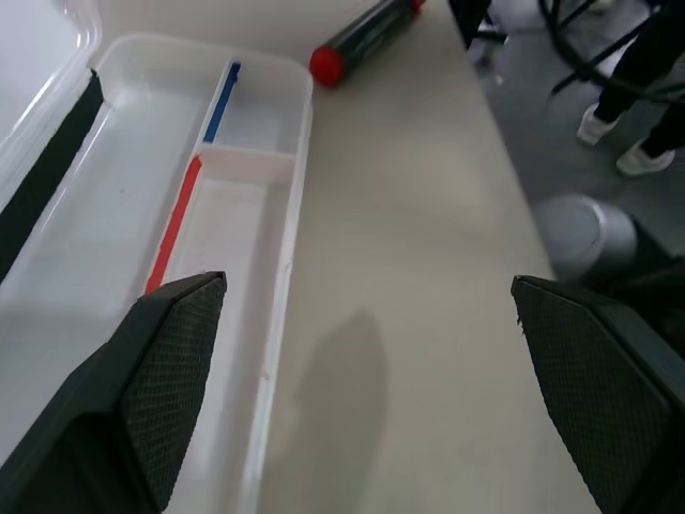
Prompt: From this vantage point, how far off is the point at <264, 192>? (in millimeters) Tell me briefly.
Response: It's about 172 mm away.

Prompt: How far back is the red marker at <364, 32> relative to the point at <627, 319>, as seen by the camera? (in millimeters) Tell me briefly.
Response: It's 147 mm farther away.

Prompt: In this photo, does the point at <208, 84> lie less than 140 mm from the point the shot was taken from?
Response: No

Prompt: What's the camera depth reading for the point at <450, 467>? (in millimeters) Tell me briefly.
Response: 126 mm, roughly.

Prompt: Give me the depth of the point at <367, 484>. (in millimeters) Tell me briefly.
Response: 120 mm or so.

Prompt: Find the distance between the point at <606, 459> and the camera. (in millimeters) Tell me briefly.
Response: Somewhere near 68 mm.

Prompt: The point at <103, 349> is how far from the camera? (in millimeters) Tell me briefly.
Response: About 64 mm from the camera.

